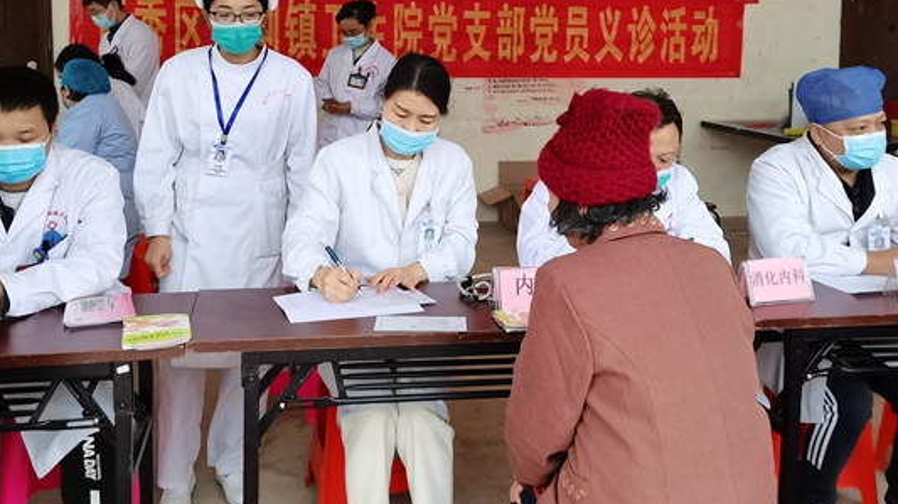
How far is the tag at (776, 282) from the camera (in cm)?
232.7
